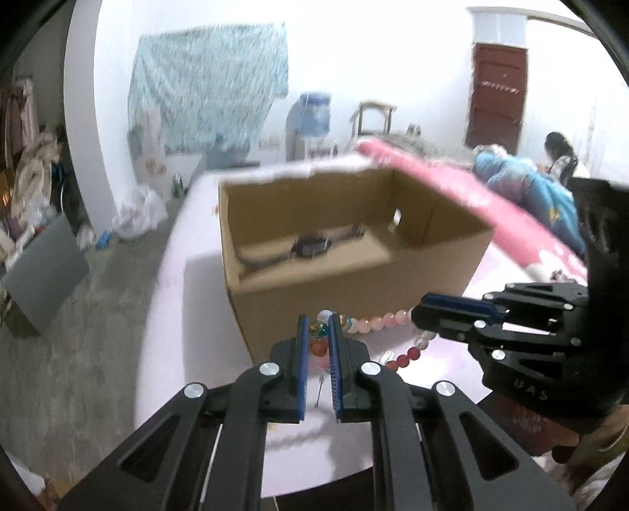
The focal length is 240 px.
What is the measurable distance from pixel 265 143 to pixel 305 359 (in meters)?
2.132

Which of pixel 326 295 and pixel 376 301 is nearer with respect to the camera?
pixel 326 295

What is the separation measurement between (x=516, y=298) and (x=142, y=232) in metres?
1.711

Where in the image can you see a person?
[562,157]

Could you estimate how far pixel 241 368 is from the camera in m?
0.221

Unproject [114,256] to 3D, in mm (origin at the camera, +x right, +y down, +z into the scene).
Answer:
(-1223, -52, 1101)

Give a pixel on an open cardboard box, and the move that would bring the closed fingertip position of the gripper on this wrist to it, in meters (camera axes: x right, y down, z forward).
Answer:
[283,291], offset (-0.023, -0.015, 0.047)

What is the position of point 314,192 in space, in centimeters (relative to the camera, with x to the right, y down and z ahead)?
(0.0, -11.6, 37.0)

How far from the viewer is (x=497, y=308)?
0.421 ft

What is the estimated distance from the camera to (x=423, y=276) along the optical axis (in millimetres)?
232

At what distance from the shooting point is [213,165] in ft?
5.729

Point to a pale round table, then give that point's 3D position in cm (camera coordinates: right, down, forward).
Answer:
[177,315], at (-17.4, 6.3, 26.7)

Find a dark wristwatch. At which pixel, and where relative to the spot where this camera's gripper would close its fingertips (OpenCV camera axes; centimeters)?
[311,247], offset (-0.5, -6.2, 22.6)

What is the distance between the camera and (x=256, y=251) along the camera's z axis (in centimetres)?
36.5

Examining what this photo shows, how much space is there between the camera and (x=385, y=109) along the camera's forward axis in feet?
6.368

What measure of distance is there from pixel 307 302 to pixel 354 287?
42 mm

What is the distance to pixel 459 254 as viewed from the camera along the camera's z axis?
0.760 ft

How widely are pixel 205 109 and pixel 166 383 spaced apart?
202.4 centimetres

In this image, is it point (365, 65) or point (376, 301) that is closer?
point (376, 301)

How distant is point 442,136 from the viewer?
232.9 centimetres

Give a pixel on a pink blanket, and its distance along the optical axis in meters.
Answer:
[452,189], 0.524 meters

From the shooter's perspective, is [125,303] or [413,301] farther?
[125,303]
